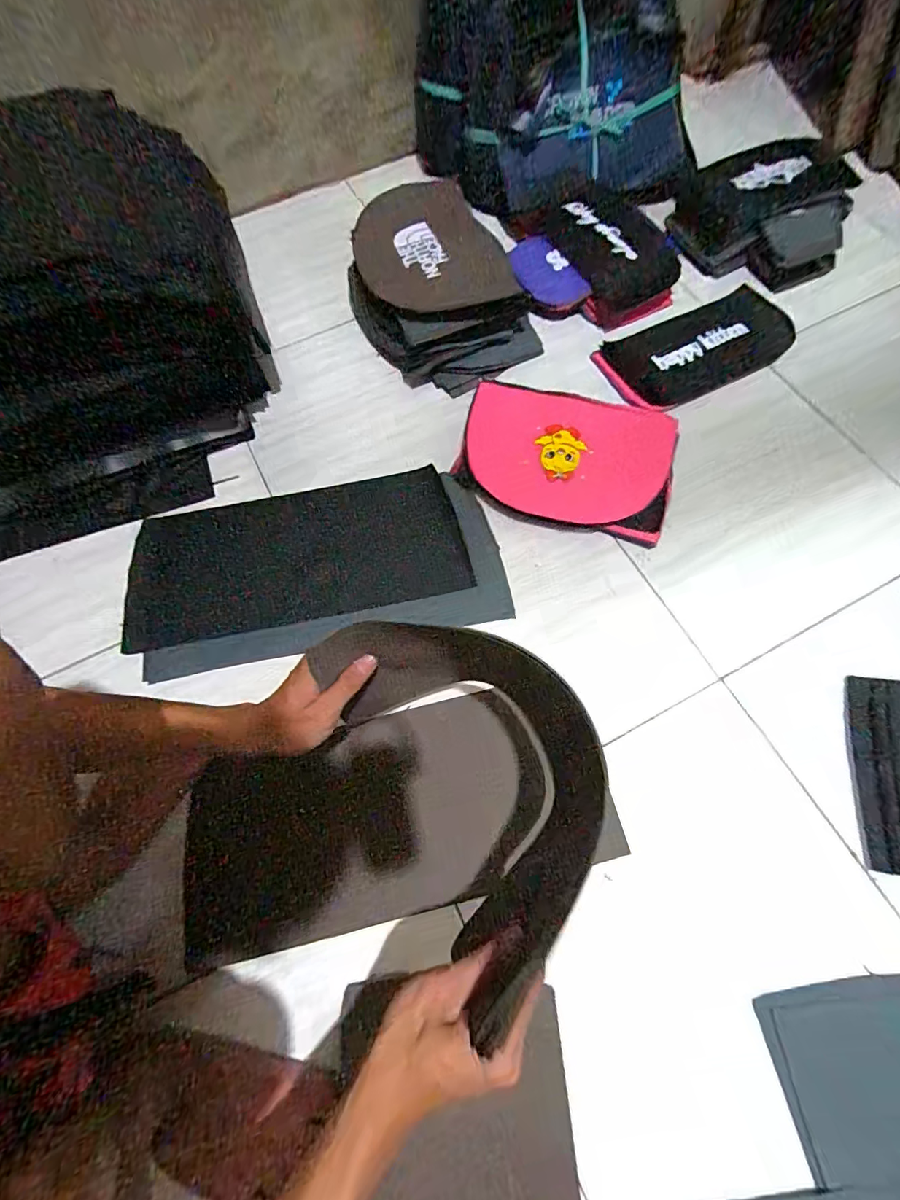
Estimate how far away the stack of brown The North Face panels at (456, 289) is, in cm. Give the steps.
Edges: (382, 192), (478, 383)
True span ~ 35.3 cm
Span in the image = sqrt((478 - 382)**2 + (383 - 192)**2) = 214 px
Focal length ~ 470 px
Distance from the camera = focal length * true span / span in the image = 470 * 35.3 / 214 = 77.5 cm
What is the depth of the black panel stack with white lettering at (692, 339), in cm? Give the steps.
Edges: (612, 386), (786, 313)
True span ~ 30.8 cm
Span in the image = sqrt((786 - 612)**2 + (386 - 313)**2) = 189 px
Distance from the camera = focal length * true span / span in the image = 470 * 30.8 / 189 = 76.6 cm
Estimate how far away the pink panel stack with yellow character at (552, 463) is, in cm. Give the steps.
Edges: (463, 436), (672, 483)
True span ~ 30.8 cm
Span in the image = sqrt((672 - 463)**2 + (483 - 436)**2) = 214 px
Distance from the camera = focal length * true span / span in the image = 470 * 30.8 / 214 = 67.6 cm
